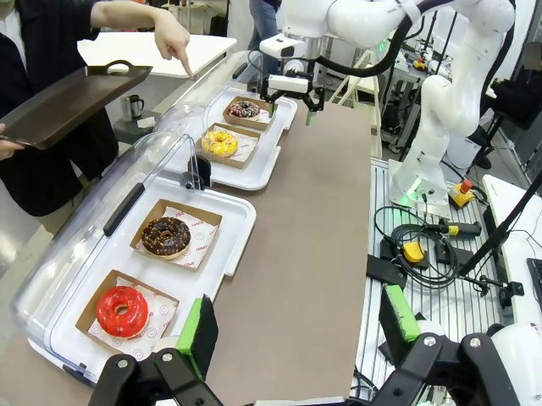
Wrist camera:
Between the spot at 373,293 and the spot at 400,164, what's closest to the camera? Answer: The spot at 373,293
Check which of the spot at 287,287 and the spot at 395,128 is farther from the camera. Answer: The spot at 395,128
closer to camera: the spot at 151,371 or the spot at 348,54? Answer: The spot at 151,371
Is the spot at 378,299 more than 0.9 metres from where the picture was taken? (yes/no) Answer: No
